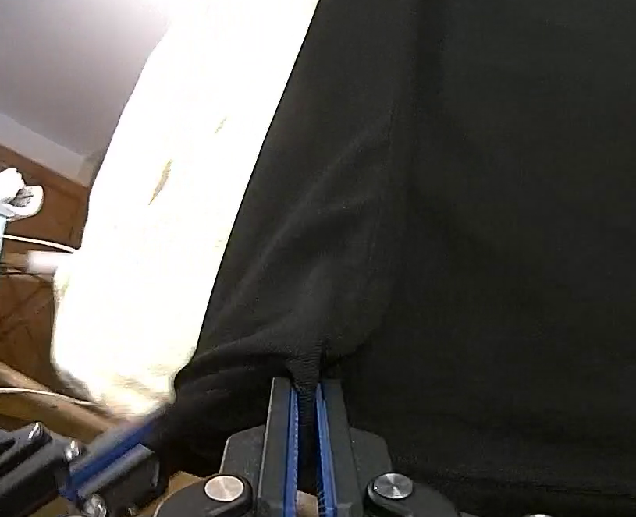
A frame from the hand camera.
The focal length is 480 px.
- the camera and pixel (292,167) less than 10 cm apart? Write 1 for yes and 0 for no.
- 0
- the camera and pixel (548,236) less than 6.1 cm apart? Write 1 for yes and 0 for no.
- 0
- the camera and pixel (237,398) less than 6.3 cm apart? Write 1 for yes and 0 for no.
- 0
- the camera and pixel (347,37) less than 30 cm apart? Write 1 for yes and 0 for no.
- 1
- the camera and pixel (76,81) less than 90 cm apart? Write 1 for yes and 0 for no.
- 0
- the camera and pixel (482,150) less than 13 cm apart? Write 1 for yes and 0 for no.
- 0
